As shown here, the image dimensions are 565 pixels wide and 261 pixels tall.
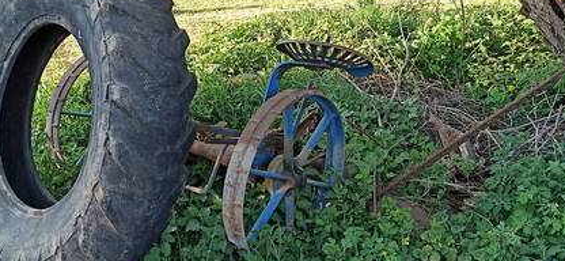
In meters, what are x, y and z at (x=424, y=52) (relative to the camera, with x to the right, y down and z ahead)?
(1.13, -0.63, 5.84)

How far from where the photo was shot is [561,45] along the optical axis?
15.8ft

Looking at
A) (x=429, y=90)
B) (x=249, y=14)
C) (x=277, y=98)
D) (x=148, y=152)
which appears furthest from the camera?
(x=249, y=14)

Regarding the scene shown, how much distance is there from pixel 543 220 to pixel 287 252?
3.76ft

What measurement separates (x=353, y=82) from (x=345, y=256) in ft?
7.45

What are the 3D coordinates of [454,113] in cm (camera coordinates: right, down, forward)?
(116, -12, 497)

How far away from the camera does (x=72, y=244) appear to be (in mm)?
2844

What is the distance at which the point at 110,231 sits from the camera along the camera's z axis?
276 centimetres

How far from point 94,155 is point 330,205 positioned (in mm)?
1233

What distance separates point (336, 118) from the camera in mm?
3481

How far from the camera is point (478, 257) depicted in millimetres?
3104

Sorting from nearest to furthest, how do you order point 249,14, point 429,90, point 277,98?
point 277,98 < point 429,90 < point 249,14

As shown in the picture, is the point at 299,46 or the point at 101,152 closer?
the point at 101,152

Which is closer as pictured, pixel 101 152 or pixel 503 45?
pixel 101 152

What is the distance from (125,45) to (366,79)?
3.05 metres

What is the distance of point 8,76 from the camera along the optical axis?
3559mm

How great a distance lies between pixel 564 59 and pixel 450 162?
1324mm

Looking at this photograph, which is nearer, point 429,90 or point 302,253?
point 302,253

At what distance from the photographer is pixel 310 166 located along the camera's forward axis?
3.75 m

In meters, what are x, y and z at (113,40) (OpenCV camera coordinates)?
(-0.66, -0.35, 2.74)

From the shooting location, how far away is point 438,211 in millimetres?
3728

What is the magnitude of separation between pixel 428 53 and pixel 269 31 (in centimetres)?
164

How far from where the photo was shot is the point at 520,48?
5.98m
